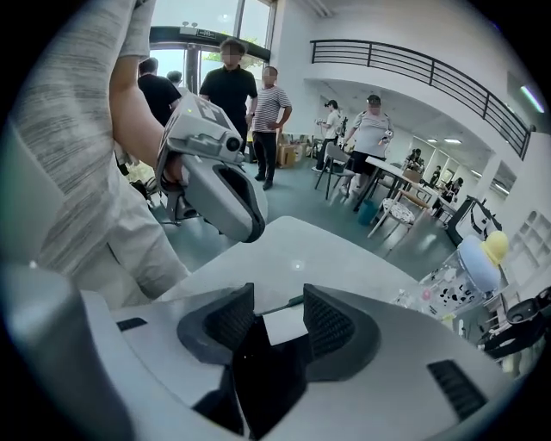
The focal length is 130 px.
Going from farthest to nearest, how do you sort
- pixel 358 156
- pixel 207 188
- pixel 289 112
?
pixel 358 156 > pixel 289 112 > pixel 207 188

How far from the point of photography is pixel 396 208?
45.38 inches

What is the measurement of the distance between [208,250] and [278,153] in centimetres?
243.6

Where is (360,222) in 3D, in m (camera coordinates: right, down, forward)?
(1.160, 0.021, 1.657)

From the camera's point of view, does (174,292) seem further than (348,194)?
No

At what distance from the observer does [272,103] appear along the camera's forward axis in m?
1.317

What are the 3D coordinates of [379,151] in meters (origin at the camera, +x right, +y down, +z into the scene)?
(1.577, -1.093, 1.578)

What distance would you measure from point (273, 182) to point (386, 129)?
2.001 meters

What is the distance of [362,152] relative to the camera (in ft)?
5.606

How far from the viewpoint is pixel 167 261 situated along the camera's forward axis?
1.018 feet

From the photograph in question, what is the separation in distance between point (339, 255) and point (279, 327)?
0.221m

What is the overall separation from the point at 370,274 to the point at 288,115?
189.5 centimetres

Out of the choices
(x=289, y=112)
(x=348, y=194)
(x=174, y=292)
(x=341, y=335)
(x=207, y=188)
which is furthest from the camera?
(x=348, y=194)

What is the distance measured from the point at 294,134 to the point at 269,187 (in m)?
2.061

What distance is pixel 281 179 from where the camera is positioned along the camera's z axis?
2337 mm

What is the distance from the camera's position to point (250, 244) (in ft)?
1.039

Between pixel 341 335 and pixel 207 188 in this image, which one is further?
pixel 207 188

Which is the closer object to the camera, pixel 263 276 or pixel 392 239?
pixel 263 276

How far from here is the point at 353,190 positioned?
228.7cm

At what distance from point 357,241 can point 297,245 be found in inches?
55.09

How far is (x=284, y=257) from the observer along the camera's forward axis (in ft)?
0.966

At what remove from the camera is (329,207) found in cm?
183.0

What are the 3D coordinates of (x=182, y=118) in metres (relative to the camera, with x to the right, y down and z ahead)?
(-0.090, -0.096, 0.086)
